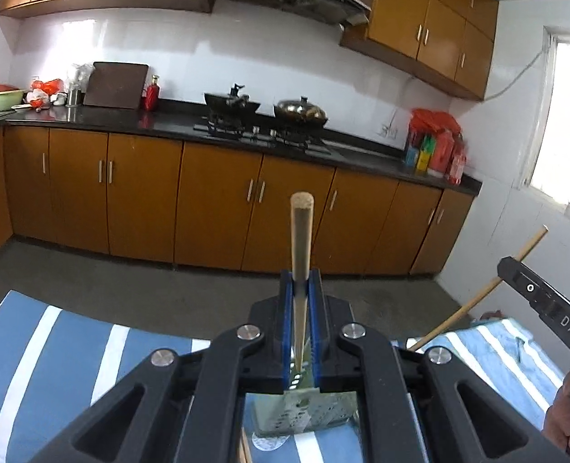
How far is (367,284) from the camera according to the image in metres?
1.80

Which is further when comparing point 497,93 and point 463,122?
point 463,122

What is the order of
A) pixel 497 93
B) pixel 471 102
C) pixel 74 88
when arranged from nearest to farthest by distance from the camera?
pixel 74 88, pixel 497 93, pixel 471 102

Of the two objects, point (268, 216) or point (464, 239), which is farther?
point (464, 239)

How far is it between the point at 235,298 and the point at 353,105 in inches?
58.34

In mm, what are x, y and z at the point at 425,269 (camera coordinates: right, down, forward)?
(1044, 302, 1894)

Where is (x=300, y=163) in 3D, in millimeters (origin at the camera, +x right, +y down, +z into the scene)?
(74, -330, 1325)

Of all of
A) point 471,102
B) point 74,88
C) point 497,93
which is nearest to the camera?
point 74,88

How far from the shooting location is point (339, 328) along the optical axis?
84 millimetres

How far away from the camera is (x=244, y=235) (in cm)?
145.2

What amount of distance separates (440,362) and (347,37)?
6.310 ft

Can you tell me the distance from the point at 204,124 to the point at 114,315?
3.504ft

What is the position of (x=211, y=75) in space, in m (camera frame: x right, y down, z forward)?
(-0.474, -0.962, 1.503)

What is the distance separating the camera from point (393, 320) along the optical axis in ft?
4.91

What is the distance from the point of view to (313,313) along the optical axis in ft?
0.31

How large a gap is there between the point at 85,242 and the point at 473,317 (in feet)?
8.39

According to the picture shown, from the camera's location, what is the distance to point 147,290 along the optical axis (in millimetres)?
1282

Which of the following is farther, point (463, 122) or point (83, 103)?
point (463, 122)

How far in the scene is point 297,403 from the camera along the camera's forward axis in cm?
23.4

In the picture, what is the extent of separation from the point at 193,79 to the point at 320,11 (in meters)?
0.89

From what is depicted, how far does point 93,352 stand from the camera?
1.009ft

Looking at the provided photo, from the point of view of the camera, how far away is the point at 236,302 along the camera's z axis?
4.575ft

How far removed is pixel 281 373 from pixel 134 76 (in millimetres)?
1862
